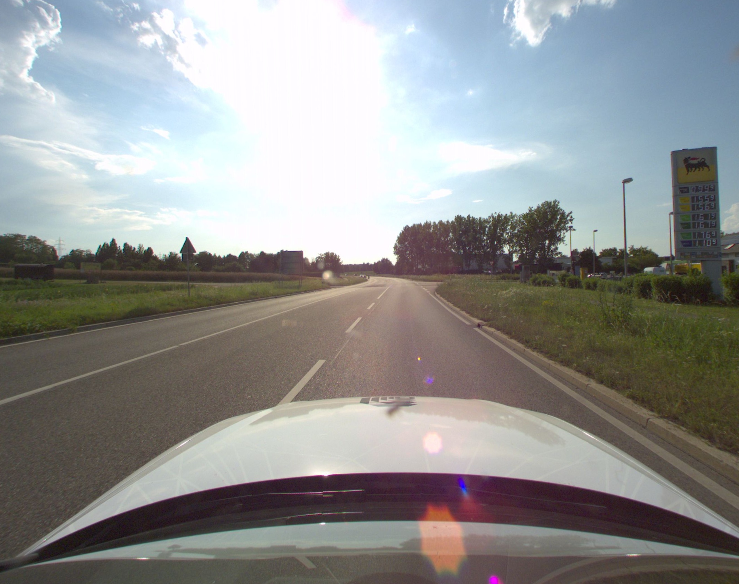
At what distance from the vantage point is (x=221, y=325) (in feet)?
35.7

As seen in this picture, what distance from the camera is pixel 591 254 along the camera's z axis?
6408 cm

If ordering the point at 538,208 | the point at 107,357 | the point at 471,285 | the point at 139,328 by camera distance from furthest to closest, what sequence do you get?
1. the point at 538,208
2. the point at 471,285
3. the point at 139,328
4. the point at 107,357

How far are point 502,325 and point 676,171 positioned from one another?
1350cm

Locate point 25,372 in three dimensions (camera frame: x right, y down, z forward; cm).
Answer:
(-546, 125, 566)

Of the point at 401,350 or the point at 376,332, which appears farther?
the point at 376,332

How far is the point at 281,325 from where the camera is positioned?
10.4 metres

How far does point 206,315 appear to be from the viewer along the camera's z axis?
540 inches

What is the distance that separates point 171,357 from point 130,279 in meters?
60.4

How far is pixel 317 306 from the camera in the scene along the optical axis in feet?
54.3

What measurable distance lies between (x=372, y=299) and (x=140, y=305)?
11668 millimetres

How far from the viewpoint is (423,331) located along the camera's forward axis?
889cm

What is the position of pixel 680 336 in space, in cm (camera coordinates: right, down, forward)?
(480, 67, 503)

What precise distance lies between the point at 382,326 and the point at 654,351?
638 centimetres

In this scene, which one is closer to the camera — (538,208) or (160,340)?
(160,340)

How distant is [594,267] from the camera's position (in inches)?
2510

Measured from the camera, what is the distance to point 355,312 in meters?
13.8

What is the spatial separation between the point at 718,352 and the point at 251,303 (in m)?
18.5

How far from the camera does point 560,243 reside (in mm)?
73577

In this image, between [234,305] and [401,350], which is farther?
[234,305]

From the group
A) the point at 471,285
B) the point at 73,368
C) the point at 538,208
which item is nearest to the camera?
the point at 73,368

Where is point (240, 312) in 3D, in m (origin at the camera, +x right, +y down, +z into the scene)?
(-5.47, 0.84, 14.62)

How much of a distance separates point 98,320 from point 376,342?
28.9 feet
